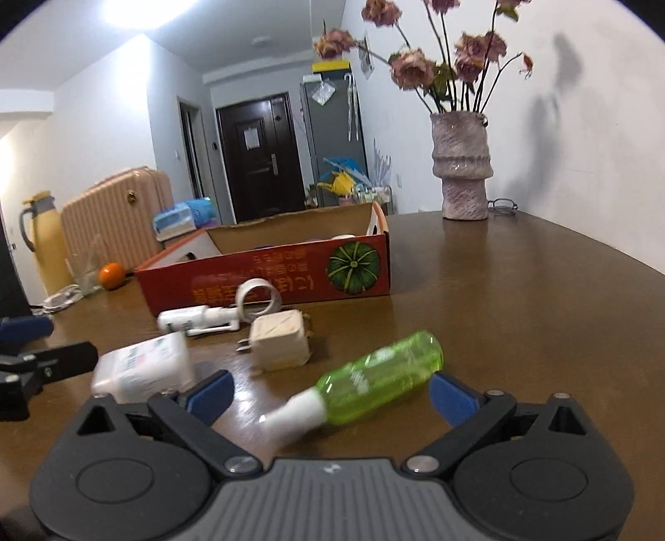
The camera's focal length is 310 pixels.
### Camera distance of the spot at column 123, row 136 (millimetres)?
2125

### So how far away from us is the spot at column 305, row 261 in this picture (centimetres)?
32.4

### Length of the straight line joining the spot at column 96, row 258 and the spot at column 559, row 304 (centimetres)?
84.8

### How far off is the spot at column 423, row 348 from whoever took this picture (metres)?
0.195

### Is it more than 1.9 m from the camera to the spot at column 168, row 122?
yes

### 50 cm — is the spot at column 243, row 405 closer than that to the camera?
yes

